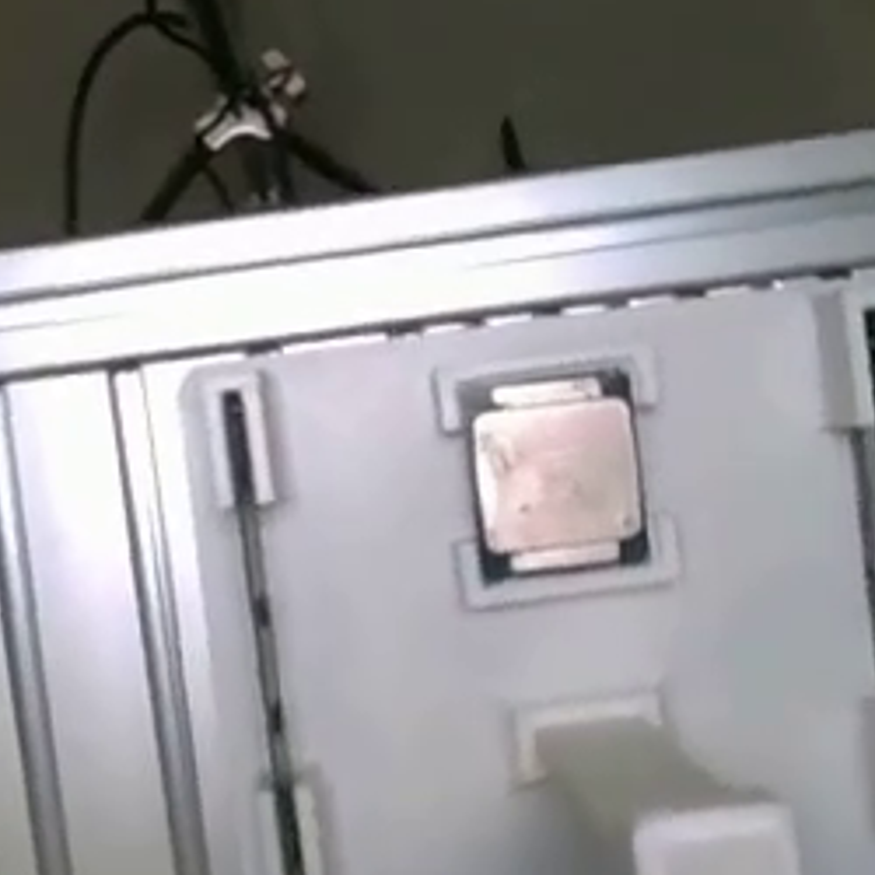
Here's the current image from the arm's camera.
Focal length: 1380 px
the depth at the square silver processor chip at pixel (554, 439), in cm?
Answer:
36.4 centimeters
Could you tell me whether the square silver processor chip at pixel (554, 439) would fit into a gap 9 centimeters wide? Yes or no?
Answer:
Yes
